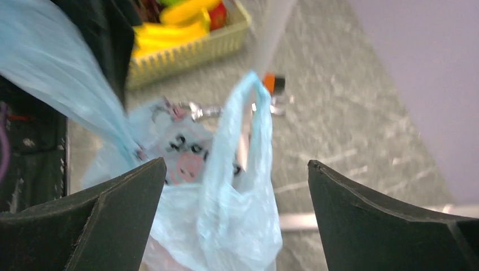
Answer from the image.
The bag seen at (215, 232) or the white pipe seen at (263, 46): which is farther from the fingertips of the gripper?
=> white pipe
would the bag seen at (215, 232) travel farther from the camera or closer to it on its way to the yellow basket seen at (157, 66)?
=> farther
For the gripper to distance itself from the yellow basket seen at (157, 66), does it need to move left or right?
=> right
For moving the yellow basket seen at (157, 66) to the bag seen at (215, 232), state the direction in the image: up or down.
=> down
